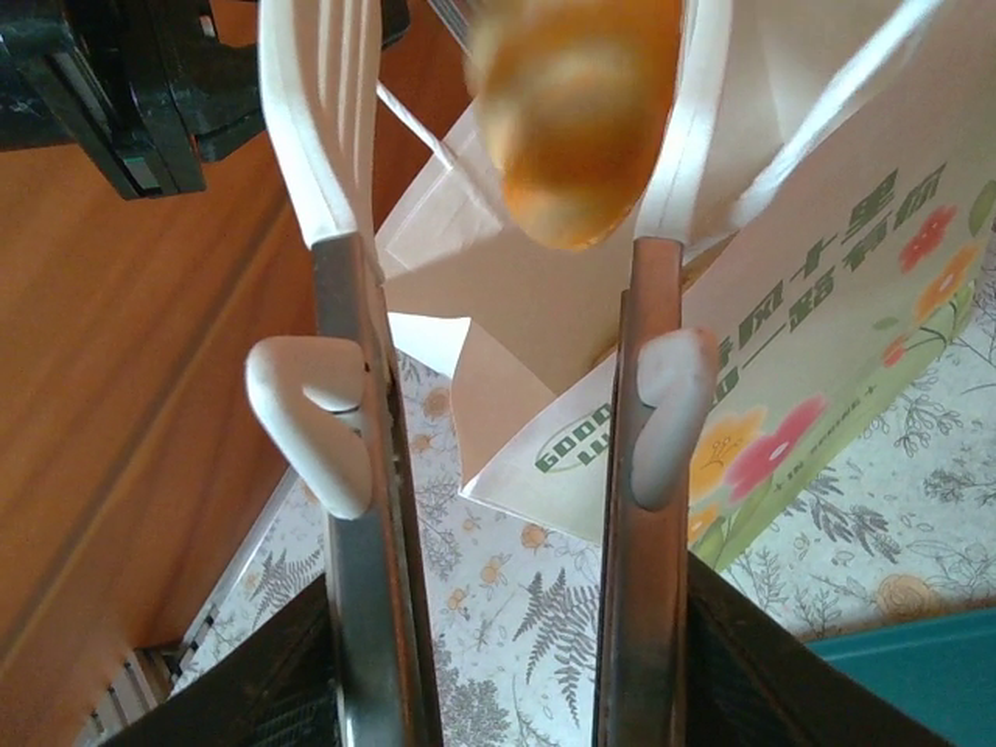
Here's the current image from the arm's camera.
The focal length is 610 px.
how far forward must the claw go to be level with the dark teal tray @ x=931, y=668
[centimetres]
12.8cm along the approach axis.

Give the two-axis move, ignoring depth, that centers the gripper on the dark teal tray. [centimetres]
Approximately 20.9cm right and 18.8cm down.

